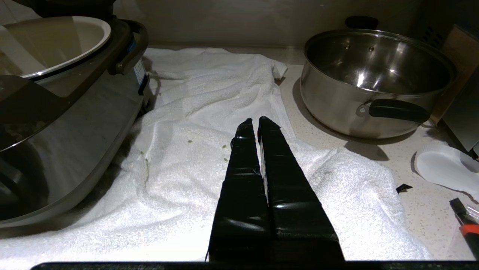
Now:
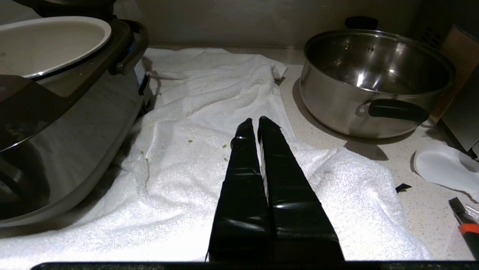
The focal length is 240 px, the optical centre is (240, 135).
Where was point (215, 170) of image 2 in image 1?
[215, 170]
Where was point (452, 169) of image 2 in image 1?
[453, 170]
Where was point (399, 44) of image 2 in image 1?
[399, 44]
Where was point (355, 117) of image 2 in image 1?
[356, 118]
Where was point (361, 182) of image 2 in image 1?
[361, 182]
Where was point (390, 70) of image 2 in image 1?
[391, 70]
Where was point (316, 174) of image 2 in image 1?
[316, 174]
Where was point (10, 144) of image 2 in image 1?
[9, 144]
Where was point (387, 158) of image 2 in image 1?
[387, 158]
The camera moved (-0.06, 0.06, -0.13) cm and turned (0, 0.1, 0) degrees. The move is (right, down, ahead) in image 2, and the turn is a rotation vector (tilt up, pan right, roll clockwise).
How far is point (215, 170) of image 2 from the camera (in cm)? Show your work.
Same point in image 1: (215, 170)
Lens distortion: small
Corrected for the turn = (215, 170) rotated by (0, -0.1, 0) degrees = (215, 170)
Parallax in x = 215 − 215 = 0 px, too small to triangulate
Depth by eye ≈ 36.6 cm
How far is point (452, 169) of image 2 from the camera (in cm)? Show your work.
Same point in image 1: (453, 170)
Lens distortion: small
Corrected for the turn = (453, 170) rotated by (0, -0.1, 0) degrees = (452, 170)
Parallax in y = 170 − 169 = 1 px, too small to triangulate
Depth by eye ≈ 36.0 cm
